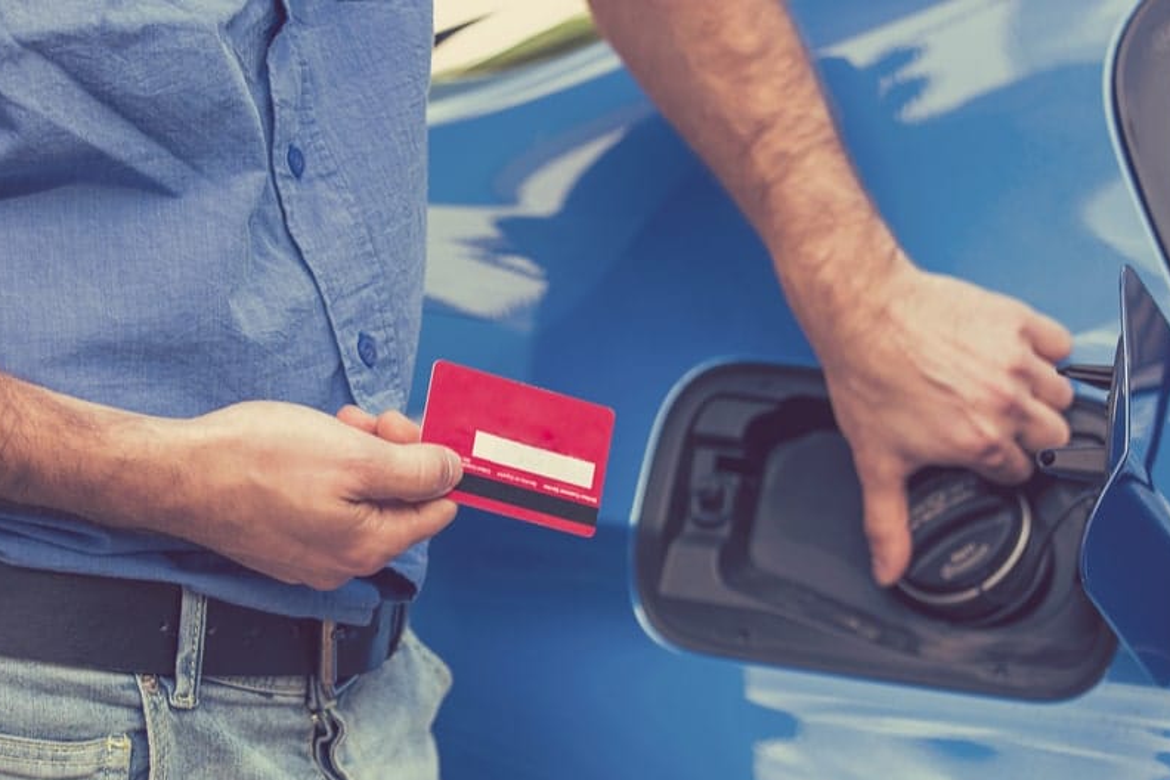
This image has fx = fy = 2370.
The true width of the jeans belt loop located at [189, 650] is 10mm.
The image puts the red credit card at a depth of 957mm.
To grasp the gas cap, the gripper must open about 73mm.
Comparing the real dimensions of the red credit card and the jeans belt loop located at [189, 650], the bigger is the red credit card.
